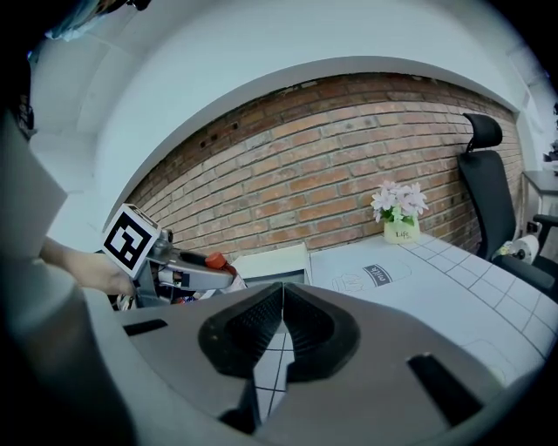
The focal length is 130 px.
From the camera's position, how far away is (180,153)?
59.2 cm

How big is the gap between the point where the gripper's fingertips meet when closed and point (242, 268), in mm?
297

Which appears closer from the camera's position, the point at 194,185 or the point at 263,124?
the point at 263,124

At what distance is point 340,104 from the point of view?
0.403 meters

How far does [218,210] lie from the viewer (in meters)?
0.592

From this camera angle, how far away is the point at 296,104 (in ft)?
1.437

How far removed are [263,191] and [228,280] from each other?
0.413m

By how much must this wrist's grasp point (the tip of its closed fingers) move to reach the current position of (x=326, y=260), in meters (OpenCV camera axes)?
(0.164, 0.084, 0.326)

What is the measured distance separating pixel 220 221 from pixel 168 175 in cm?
48.2

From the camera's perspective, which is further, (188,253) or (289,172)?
(289,172)

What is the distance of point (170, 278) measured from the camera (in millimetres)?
138

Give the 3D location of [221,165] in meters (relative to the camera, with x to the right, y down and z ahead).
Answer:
(-0.277, -0.256, 0.551)

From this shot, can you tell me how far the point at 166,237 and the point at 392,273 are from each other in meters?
0.466

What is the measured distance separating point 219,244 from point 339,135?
726 mm

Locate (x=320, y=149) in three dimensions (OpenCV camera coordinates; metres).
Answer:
(0.150, -0.272, 0.457)

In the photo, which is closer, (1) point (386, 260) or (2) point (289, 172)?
(1) point (386, 260)

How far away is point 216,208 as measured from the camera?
593mm

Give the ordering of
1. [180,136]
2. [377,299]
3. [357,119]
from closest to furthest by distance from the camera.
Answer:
[377,299] → [357,119] → [180,136]

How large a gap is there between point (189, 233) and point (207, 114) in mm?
615

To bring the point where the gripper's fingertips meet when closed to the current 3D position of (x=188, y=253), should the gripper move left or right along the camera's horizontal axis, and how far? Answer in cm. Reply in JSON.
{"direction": "left", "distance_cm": 16.0}

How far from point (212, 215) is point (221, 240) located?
0.435ft

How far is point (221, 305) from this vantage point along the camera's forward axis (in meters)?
0.061

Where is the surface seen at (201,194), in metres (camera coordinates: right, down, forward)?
(-0.399, -0.130, 0.600)

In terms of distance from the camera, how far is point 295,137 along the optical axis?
46.8cm

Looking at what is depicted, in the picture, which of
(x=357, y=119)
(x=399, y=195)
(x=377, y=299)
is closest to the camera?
(x=377, y=299)

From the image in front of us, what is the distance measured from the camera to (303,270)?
1.037 feet

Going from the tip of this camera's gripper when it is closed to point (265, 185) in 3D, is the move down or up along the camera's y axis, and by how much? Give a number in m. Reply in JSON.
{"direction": "up", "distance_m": 0.194}
